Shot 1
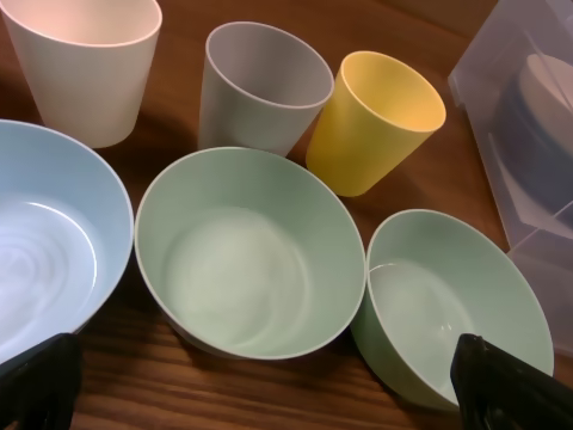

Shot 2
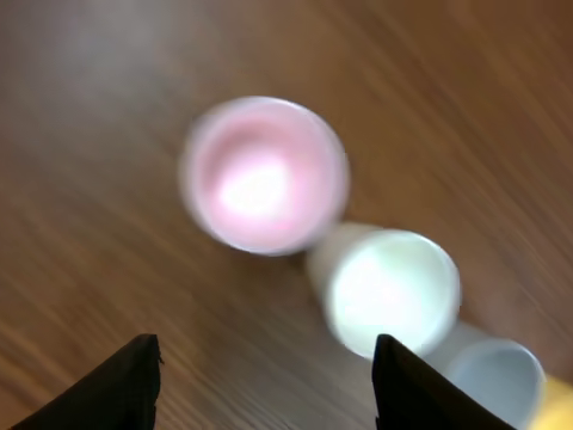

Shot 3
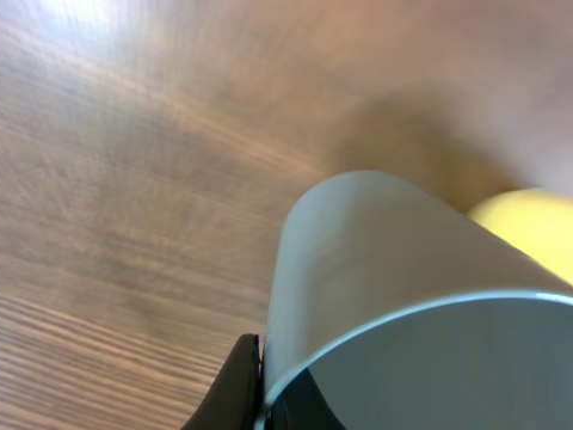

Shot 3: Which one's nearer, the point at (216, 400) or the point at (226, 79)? The point at (216, 400)
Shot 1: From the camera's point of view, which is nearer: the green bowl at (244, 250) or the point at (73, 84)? The point at (73, 84)
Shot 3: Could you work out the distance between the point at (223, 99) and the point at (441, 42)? 9.8 cm
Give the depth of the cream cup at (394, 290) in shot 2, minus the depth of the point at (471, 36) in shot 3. 6.0 cm
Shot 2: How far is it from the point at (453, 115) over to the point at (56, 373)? 35.0 cm
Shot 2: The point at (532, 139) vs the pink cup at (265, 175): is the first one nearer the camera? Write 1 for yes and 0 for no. 0
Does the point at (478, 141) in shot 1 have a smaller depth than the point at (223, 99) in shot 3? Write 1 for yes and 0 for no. 0
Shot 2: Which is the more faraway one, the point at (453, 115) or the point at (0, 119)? The point at (453, 115)
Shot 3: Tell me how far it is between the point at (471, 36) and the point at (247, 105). 10.2 cm
